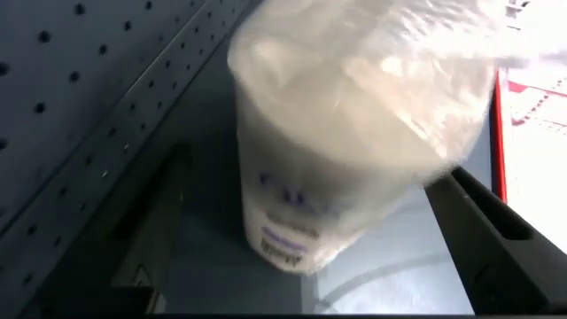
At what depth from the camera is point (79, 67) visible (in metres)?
0.169

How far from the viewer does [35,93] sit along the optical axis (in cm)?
15.0

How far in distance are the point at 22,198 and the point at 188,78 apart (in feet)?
0.533

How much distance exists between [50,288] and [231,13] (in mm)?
318

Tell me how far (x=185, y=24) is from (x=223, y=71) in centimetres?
5.6

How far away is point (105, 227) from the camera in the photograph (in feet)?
0.273

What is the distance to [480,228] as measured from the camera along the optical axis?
0.274 ft

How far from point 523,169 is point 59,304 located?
315mm

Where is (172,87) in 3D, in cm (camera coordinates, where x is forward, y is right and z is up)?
(25.3, -9.5, 6.7)

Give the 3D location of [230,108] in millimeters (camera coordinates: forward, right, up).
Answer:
(267, -46, 51)

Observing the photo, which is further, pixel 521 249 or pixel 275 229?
pixel 275 229

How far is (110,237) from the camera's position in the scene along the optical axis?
0.248 ft

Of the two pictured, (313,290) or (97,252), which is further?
(313,290)

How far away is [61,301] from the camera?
0.197ft

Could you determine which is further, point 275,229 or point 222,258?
point 222,258

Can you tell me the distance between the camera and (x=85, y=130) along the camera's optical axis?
7.18 inches

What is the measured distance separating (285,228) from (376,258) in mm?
111

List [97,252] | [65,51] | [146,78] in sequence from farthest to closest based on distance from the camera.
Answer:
1. [146,78]
2. [65,51]
3. [97,252]

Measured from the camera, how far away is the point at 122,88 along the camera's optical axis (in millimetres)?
203

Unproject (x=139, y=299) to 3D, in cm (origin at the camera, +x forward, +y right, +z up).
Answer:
(6.1, -3.0, -2.9)

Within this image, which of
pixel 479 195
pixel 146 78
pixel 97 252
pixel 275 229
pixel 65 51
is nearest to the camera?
pixel 97 252

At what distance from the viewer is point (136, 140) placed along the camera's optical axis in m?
0.228

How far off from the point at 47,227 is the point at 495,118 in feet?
1.208
